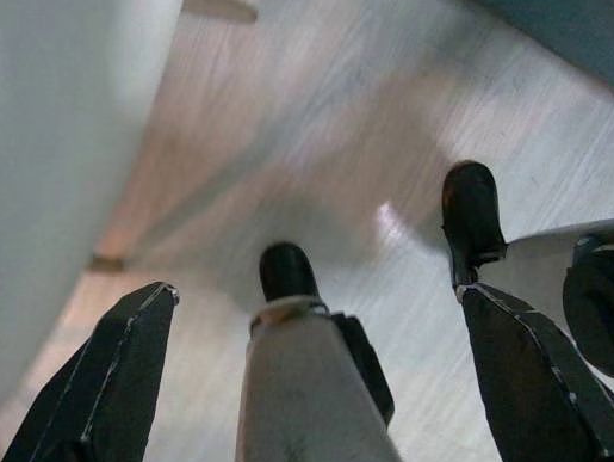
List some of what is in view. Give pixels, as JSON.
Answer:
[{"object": "chair seat", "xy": [10, 133]}]

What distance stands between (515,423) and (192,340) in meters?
0.62

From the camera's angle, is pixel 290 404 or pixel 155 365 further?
pixel 290 404

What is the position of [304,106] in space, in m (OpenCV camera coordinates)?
(-0.003, -0.157, 0.619)

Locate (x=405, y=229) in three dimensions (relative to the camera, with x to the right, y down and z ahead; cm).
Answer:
(13.1, -0.1, 65.6)

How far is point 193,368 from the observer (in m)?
0.67

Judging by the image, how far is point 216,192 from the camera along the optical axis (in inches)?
24.97

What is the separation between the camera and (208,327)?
26.02 inches

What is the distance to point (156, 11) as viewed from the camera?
0.22m

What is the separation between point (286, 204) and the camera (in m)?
0.64

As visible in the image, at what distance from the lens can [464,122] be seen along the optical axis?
62.1cm

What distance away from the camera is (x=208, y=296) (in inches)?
25.82

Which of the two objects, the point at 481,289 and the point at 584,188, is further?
the point at 584,188

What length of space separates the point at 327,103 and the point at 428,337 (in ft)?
1.13

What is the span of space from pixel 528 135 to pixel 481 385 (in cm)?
59.6

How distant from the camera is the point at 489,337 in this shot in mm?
101

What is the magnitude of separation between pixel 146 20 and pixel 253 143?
0.41m

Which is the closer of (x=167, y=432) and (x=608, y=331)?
(x=608, y=331)
